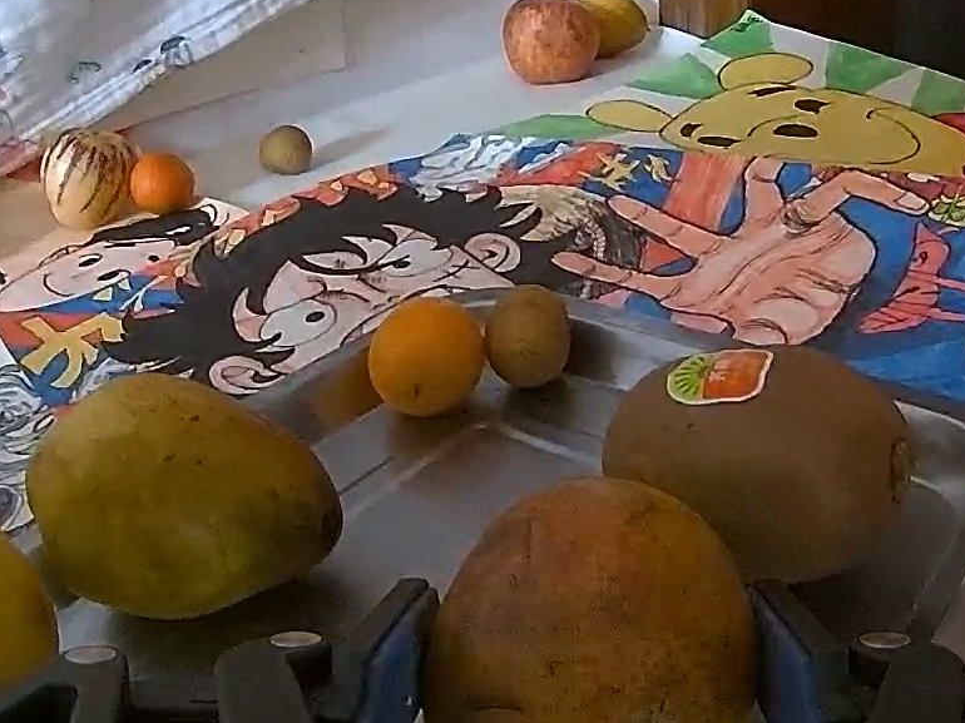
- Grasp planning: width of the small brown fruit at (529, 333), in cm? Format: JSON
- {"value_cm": 2.4}
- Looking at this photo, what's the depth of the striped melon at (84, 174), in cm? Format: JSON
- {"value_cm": 39.3}
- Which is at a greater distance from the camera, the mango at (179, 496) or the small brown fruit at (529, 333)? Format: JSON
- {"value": "small brown fruit"}
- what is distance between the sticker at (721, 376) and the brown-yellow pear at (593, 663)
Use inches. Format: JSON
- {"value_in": 3.2}
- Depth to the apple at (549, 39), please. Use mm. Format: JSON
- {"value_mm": 552}
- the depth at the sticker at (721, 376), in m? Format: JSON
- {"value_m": 0.177}
